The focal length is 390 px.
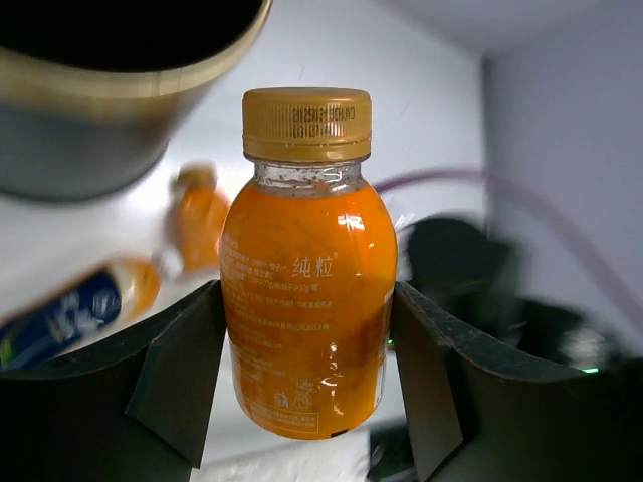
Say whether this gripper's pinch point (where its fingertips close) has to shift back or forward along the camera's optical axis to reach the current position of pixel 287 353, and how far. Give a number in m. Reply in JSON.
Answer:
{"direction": "back", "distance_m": 0.034}

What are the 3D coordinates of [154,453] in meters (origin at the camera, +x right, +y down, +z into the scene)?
(-0.037, 0.045, 0.085)

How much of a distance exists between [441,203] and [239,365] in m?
0.671

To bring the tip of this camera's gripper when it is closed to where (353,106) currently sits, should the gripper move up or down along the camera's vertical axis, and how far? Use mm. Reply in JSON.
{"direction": "up", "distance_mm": 52}

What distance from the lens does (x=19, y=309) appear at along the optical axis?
35.9 cm

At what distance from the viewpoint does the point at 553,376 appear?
6.1 centimetres

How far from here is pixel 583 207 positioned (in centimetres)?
71.6

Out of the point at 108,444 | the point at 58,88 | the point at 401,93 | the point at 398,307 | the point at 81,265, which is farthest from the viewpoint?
the point at 401,93

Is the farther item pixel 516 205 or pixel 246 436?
pixel 516 205

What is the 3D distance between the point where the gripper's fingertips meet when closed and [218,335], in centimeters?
3.7

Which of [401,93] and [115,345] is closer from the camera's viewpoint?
[115,345]

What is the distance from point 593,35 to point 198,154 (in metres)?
0.755

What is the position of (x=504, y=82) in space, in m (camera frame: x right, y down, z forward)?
(0.401, -0.364, 0.865)

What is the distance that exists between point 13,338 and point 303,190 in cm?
34.6

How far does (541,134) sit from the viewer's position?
790mm

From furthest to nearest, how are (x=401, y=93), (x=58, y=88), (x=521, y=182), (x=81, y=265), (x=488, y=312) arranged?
1. (x=521, y=182)
2. (x=401, y=93)
3. (x=81, y=265)
4. (x=488, y=312)
5. (x=58, y=88)

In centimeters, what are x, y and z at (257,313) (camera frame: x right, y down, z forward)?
(-1.9, 1.9, 11.4)

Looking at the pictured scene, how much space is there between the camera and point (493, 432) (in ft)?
0.199

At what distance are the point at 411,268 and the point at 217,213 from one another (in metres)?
0.263

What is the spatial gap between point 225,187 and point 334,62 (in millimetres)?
286

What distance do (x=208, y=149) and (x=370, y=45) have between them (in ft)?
1.203

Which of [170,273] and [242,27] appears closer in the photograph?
[242,27]

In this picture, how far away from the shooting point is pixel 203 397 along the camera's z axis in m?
0.118

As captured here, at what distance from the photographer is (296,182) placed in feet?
0.350

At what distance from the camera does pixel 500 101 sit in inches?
34.12

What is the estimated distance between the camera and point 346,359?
0.118m

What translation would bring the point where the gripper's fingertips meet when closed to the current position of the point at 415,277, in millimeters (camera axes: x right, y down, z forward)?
(57, 1, 72)
